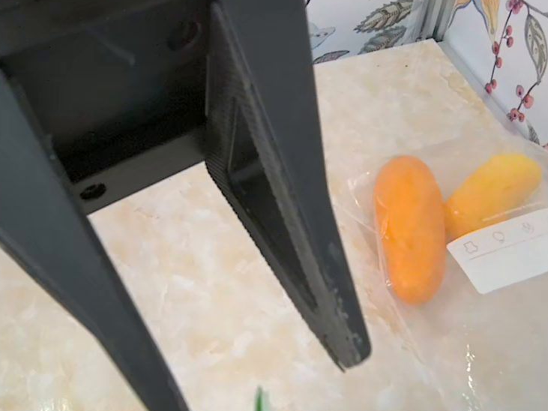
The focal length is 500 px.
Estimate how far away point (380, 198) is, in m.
0.501
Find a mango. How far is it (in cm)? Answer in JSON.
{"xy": [406, 190], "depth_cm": 48.8}
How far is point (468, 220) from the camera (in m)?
0.490
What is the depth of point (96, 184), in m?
0.134
